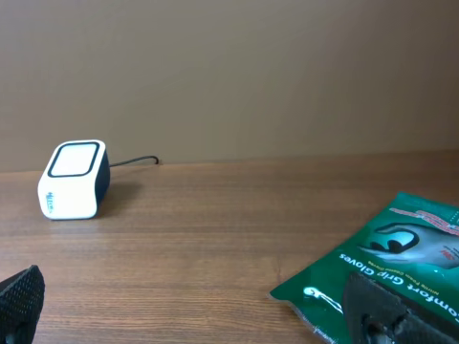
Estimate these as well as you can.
> How much does the wrist need to advance for the fingertips to be even with the green packet near (426, 248) in centimetres?
20.4 centimetres
> Give the lateral move that would center the gripper on the green packet near (426, 248). Measure in centimetres.
25.8 centimetres to the right
